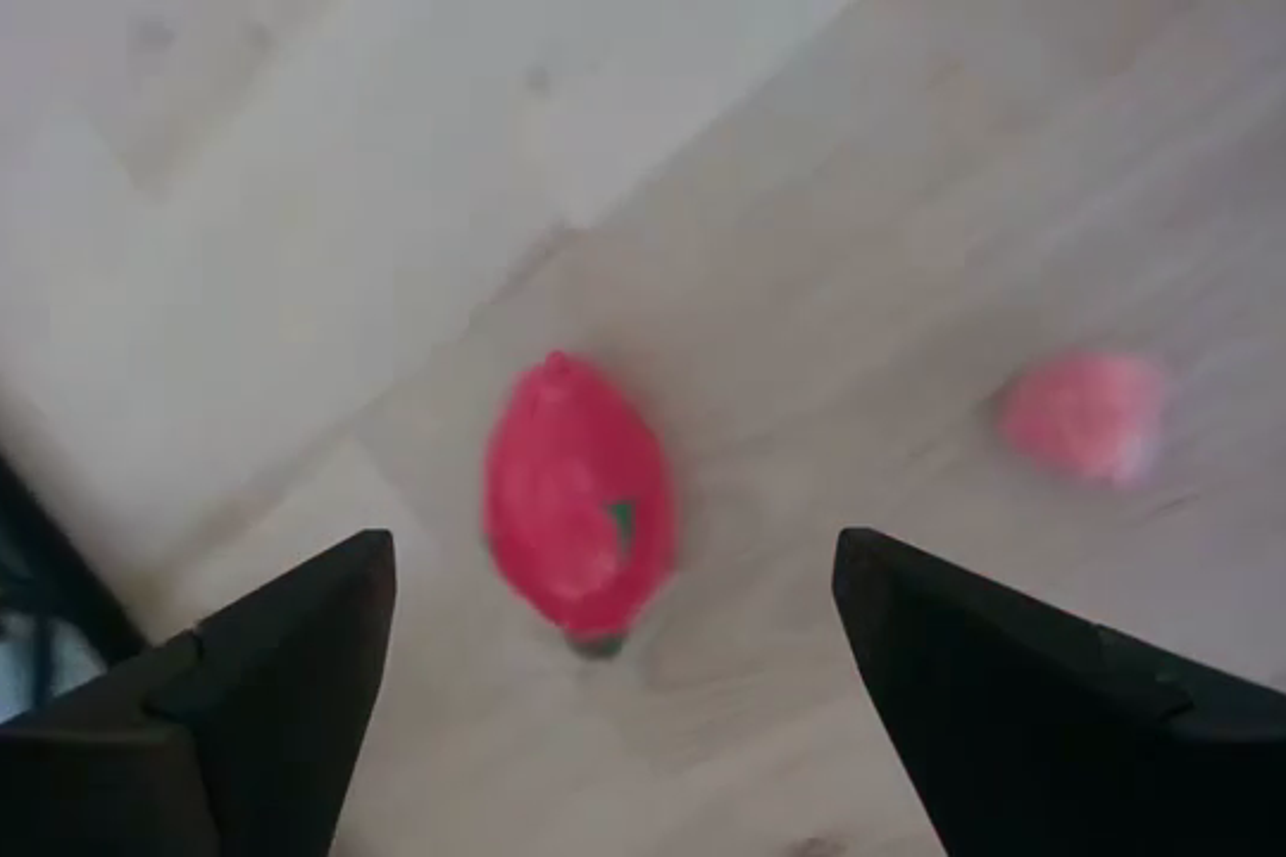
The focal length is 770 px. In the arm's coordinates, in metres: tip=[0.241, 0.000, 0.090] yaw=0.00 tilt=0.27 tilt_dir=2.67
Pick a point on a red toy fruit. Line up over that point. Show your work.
Red toy fruit: pixel (577, 501)
Where the gripper would land: (682, 422)
Error right in the picture ~ -0.021 m
Error up in the picture ~ -0.013 m
Picture right, in the arm's axes = (cos(yaw), sin(yaw)) = (cos(0.00), sin(0.00)) = (1.000, 0.000)
Picture up, in the arm's axes = (-sin(yaw), cos(yaw)) = (0.000, 1.000)
Move = error right * picture right + error up * picture up = -0.021 * (1.000, 0.000) + (-0.013) * (0.000, 1.000) = (-0.021, -0.013) m
Target = tip + move = (0.241, 0.000) + (-0.021, -0.013) = (0.220, -0.013) m
Distance to move = sqrt((-0.021)**2 + (-0.013)**2) = 0.025 m
Lined up already (within 0.02 m)? 0.025 >= 0.02, so no
